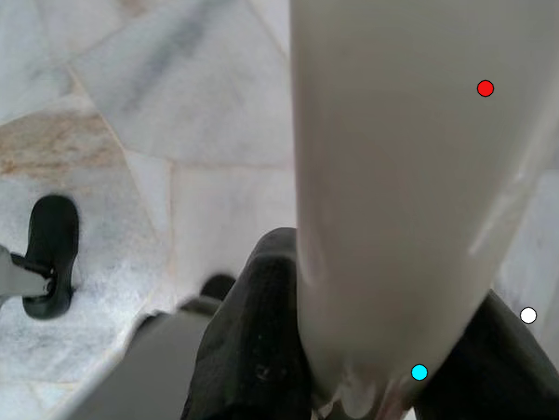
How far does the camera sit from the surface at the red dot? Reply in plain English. Roughly 62 mm from the viewpoint.
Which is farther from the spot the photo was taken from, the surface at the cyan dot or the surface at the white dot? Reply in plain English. The more distant is the surface at the white dot.
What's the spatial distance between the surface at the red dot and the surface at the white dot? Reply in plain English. Around 769 mm, point to point.
